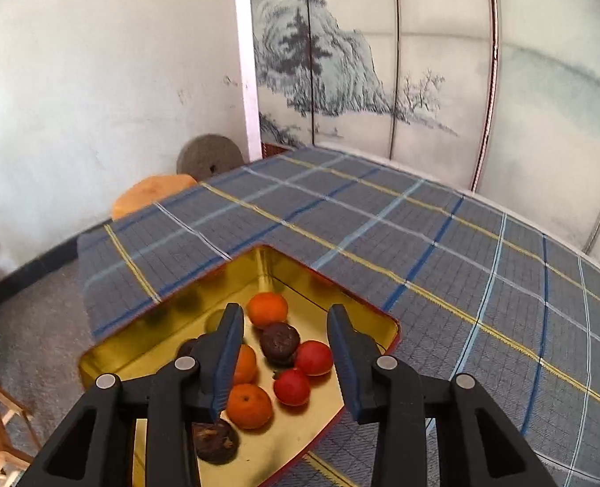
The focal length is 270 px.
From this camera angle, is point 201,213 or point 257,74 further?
point 257,74

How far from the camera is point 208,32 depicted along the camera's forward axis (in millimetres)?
1236

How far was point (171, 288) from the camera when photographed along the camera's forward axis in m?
0.30

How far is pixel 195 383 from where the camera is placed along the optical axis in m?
0.07

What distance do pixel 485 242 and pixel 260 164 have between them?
1.659ft

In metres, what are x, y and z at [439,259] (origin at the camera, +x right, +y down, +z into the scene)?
(0.196, 0.023, 0.345)

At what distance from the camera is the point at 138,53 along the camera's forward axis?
102.7cm

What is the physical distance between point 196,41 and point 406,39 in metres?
1.20

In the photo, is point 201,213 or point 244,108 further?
point 244,108

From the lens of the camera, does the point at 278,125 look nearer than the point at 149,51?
No

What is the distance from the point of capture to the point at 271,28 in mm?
1225

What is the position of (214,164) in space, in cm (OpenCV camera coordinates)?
(-54.6, -50.4, 163.0)

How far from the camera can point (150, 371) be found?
21.3cm

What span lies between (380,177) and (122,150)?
1433 mm

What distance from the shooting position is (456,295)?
292 mm

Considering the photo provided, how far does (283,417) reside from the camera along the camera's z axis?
0.19m

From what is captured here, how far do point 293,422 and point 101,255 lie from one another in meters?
0.37

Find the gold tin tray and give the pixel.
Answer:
[282, 277]
